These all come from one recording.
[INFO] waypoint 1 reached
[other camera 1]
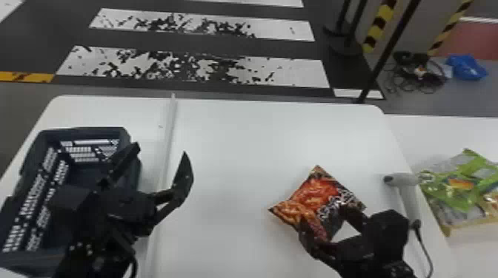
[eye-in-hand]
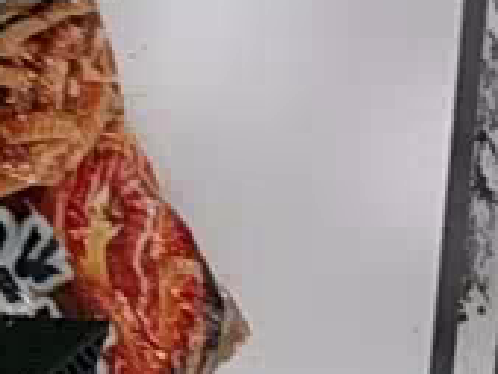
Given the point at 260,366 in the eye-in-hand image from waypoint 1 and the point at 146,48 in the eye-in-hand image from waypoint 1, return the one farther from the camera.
The point at 260,366 in the eye-in-hand image from waypoint 1.

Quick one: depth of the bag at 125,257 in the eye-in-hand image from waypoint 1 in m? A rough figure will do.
0.29m.

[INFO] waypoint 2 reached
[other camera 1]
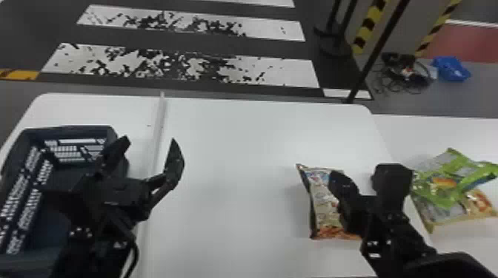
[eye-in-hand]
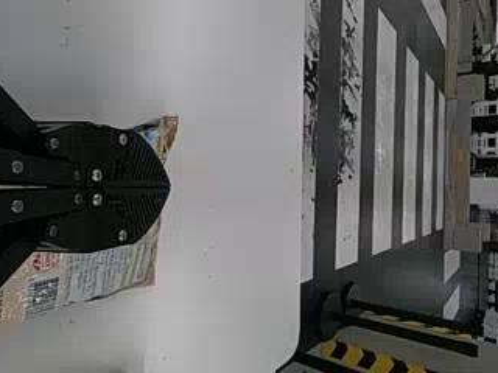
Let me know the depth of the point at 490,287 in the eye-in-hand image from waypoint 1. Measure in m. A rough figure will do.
2.58m.

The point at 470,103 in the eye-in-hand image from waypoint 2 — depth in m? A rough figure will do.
6.71m.

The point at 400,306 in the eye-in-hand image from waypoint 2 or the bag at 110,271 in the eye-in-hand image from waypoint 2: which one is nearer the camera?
The bag at 110,271 in the eye-in-hand image from waypoint 2.

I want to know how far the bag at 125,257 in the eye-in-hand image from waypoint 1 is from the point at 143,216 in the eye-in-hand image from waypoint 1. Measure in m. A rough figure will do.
0.02m.

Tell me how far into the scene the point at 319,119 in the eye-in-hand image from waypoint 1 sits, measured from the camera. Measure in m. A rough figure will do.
0.48m.

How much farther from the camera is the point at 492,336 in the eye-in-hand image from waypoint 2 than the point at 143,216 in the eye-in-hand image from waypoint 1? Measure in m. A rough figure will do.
8.23m.

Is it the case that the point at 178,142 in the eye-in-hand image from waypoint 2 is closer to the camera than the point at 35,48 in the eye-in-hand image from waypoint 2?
No.

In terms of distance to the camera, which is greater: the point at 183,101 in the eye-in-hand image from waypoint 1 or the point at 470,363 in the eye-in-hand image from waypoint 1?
The point at 470,363 in the eye-in-hand image from waypoint 1.

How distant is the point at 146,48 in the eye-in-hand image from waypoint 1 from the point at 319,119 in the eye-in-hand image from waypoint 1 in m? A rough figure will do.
0.16m.

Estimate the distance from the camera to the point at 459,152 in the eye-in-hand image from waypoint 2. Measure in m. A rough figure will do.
6.13m.

